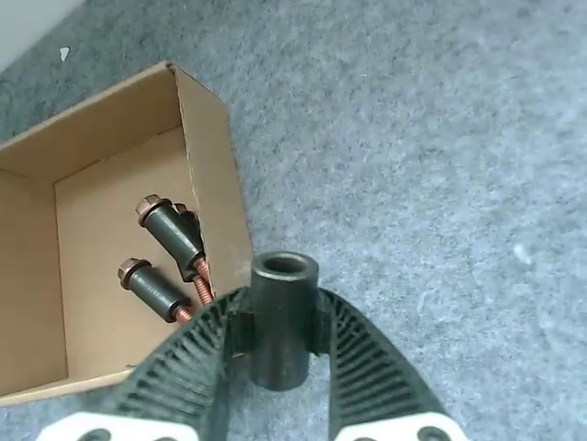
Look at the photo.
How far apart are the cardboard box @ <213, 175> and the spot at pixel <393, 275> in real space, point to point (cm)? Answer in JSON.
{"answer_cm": 10.5}
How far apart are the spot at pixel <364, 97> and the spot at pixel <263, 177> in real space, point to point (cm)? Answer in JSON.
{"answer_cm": 7.1}
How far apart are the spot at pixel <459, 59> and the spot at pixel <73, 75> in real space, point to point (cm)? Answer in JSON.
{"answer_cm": 27.9}
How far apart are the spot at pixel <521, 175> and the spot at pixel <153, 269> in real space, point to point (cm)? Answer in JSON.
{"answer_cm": 20.3}
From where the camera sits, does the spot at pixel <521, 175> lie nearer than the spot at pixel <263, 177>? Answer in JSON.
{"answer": true}
